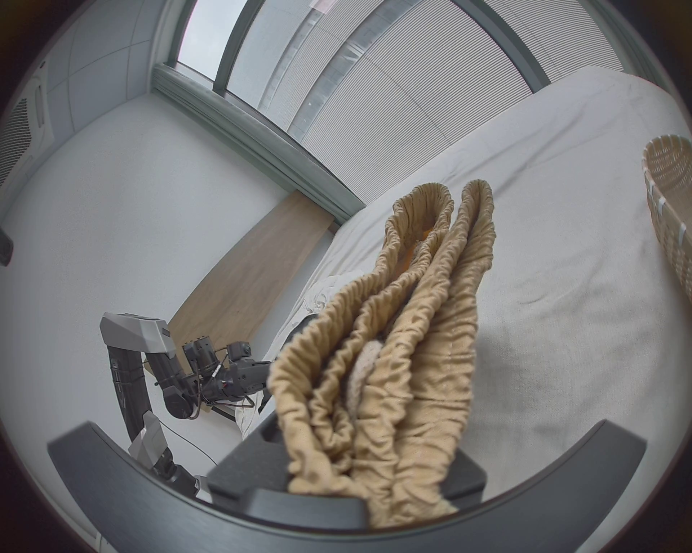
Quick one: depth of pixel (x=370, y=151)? approximately 41.8 inches
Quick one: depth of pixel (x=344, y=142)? approximately 42.4 inches
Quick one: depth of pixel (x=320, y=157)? approximately 47.9 inches
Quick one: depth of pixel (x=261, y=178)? approximately 51.3 inches
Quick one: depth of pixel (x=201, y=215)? approximately 38.1 inches
